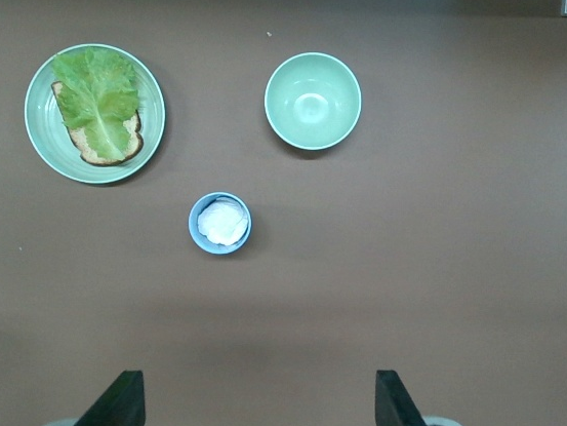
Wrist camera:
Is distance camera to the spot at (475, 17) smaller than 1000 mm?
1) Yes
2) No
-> 1) Yes
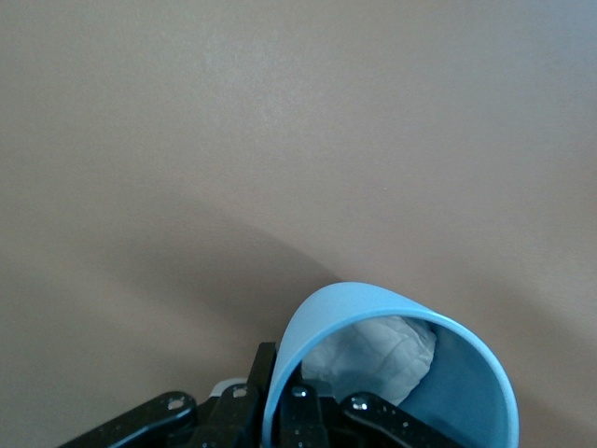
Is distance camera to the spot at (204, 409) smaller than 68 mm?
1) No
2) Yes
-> 1) No
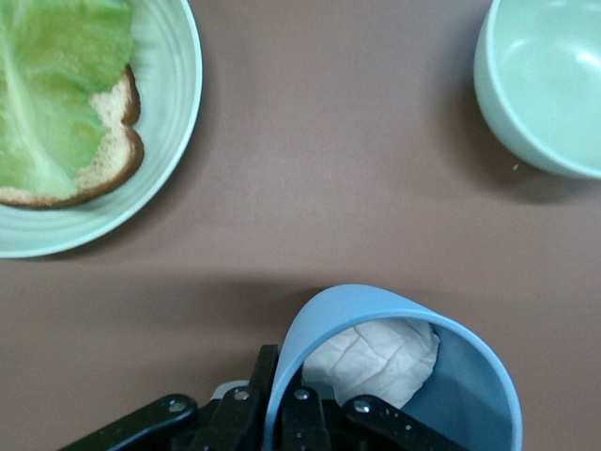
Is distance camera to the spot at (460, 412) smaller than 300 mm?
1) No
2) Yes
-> 2) Yes
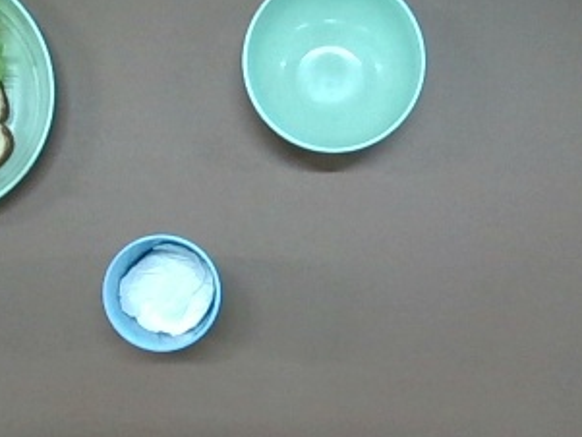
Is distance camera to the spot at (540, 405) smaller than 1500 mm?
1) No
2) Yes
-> 2) Yes
